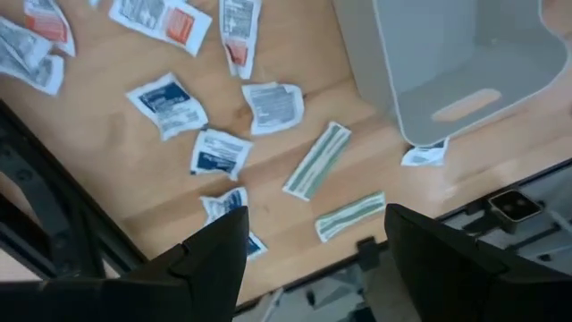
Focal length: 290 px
Operator: how far in front of the tool tip is the white printed packet seen at <162, 99>, along the approach
A. 2.8 in B. 10.0 in C. 18.9 in D. 5.3 in
Robot: D. 5.3 in
Operator: Give me the side offset to the small packet seen at <221, 151>, measured from the fingertips.
A. 2.8 in to the right B. 2.8 in to the left
Robot: B. 2.8 in to the left
Operator: To center the gripper on the white printed packet seen at <162, 99>, go left or right?
A. right B. left
Robot: B. left
Operator: Please estimate how far the small packet seen at <221, 151> lies ahead of the gripper tips along its pointing axis.
A. 6.0 in B. 12.6 in C. 2.9 in D. 26.5 in
Robot: A. 6.0 in
